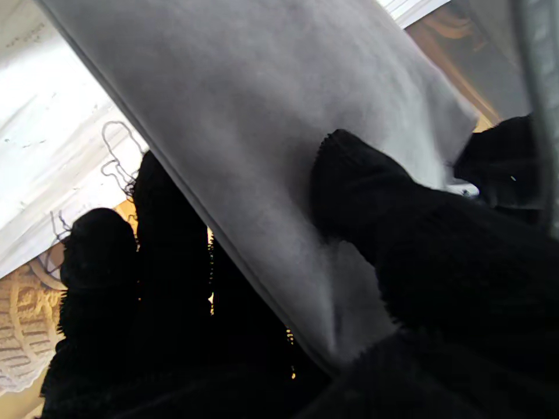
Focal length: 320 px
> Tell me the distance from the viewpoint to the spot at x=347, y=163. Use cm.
The camera is 8.7 cm from the spot at x=347, y=163.
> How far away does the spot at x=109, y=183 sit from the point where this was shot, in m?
Maybe 0.369 m.
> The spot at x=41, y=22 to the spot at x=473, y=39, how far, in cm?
approx 97.7 cm
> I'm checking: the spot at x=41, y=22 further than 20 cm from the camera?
nope
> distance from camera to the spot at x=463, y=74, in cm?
Close to 79.3 cm.
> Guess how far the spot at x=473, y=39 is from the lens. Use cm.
Roughly 83.6 cm from the viewpoint.
